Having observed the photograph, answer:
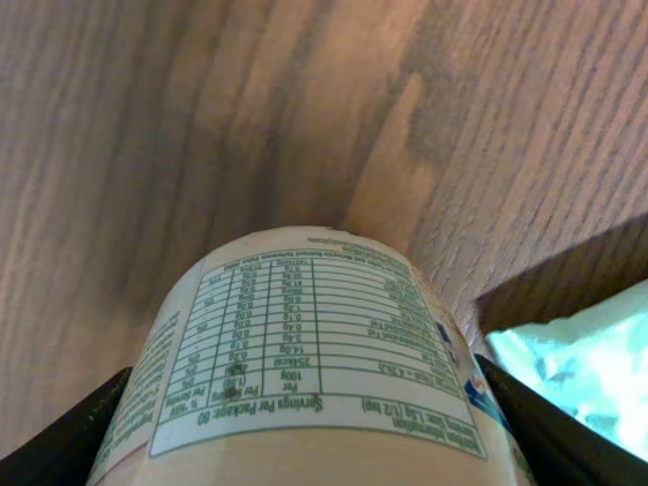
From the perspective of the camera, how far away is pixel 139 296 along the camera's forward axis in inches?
5.55

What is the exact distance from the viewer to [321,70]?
0.418 ft

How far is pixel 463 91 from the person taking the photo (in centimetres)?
12.1

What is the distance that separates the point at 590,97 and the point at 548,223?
0.034m

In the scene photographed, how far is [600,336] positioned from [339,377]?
0.083 metres

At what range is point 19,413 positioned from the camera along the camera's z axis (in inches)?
5.96

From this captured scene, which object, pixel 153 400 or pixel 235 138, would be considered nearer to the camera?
pixel 153 400

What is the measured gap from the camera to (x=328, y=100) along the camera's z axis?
0.418 ft

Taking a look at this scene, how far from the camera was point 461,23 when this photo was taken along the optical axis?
120 mm

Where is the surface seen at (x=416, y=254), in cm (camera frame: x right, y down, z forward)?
(2.6, 0.3, 12.5)

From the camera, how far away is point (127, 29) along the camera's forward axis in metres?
0.137

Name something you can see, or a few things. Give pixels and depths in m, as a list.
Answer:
- white round container (315, 353): 0.066 m

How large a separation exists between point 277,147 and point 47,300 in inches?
3.83

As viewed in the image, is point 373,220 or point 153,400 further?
point 373,220

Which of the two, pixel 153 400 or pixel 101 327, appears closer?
pixel 153 400

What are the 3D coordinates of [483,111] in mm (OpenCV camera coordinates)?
(43, -36, 120)

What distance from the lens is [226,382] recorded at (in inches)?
2.47

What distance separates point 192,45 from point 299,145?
0.047 meters
